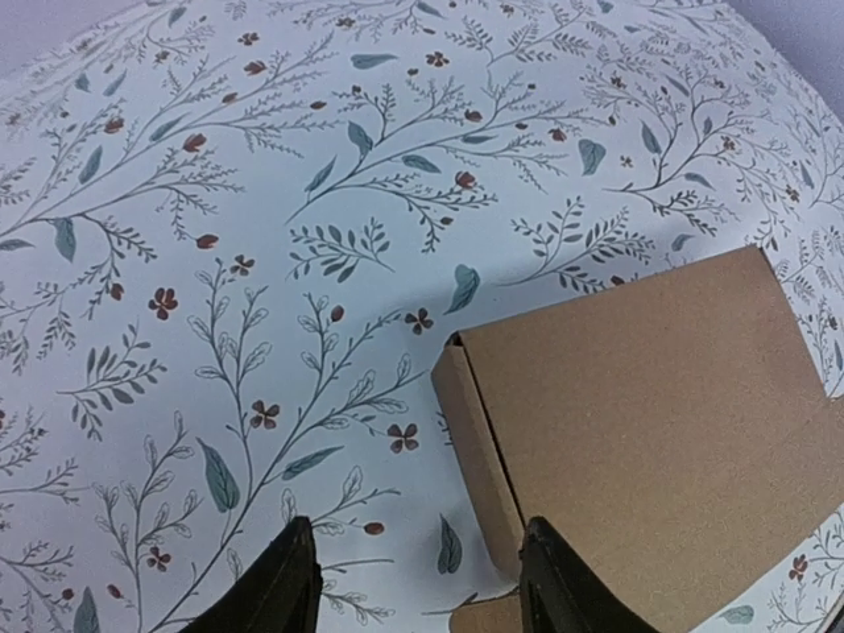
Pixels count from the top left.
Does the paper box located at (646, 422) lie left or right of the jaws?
Right, that's it.
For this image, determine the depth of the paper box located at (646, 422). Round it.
Roughly 6 in from the viewpoint.
